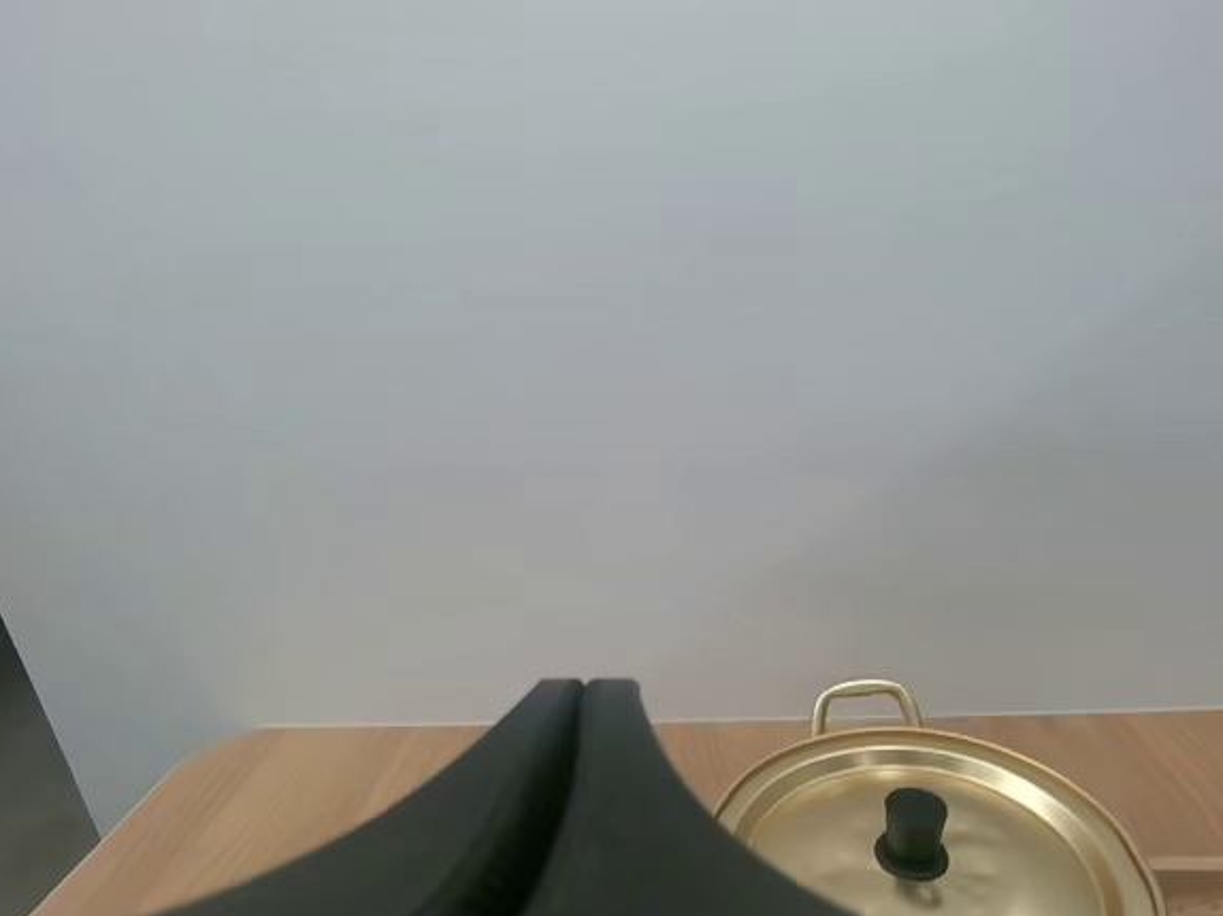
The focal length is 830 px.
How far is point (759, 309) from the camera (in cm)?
44.6
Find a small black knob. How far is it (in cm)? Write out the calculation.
Location: (910, 833)
Edges: (911, 789), (911, 880)
Size in pixels = 880 - 789 = 91 px
Physical size ≈ 3.3 cm
Depth = focal length * physical size / size in pixels = 830 * 3.3 / 91 = 30.1 cm
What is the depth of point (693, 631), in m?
0.522
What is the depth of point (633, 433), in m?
0.475
